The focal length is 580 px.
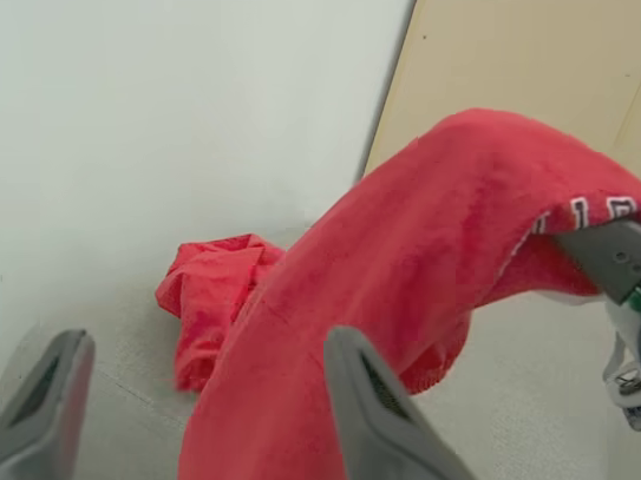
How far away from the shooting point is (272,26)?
1127 millimetres

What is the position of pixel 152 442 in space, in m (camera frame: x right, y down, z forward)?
(-0.135, 0.168, 0.444)

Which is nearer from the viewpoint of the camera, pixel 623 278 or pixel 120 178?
pixel 623 278

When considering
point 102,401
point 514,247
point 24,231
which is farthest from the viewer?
point 24,231

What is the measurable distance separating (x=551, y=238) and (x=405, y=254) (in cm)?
5.2

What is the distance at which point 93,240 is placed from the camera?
0.87 metres

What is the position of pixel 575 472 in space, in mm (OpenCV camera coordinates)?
(218, 203, 528)

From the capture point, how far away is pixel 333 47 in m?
1.38

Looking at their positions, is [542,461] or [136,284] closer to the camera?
[542,461]

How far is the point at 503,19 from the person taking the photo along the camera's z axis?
1536 mm

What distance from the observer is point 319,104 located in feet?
4.64

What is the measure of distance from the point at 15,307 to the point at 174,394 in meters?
0.43

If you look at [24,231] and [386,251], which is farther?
[24,231]

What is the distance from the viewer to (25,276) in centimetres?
76.2

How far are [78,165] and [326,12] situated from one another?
2.369ft

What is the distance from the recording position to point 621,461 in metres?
1.21

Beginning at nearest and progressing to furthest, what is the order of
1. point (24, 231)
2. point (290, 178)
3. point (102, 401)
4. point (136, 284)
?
point (102, 401)
point (136, 284)
point (24, 231)
point (290, 178)

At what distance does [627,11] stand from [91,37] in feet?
3.90

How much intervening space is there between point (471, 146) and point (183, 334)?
30.2cm

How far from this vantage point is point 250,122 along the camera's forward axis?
1.17 meters

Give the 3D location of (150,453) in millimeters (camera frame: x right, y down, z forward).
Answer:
(-137, 176, 442)

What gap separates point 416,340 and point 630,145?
4.751 feet

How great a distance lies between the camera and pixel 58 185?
2.517ft
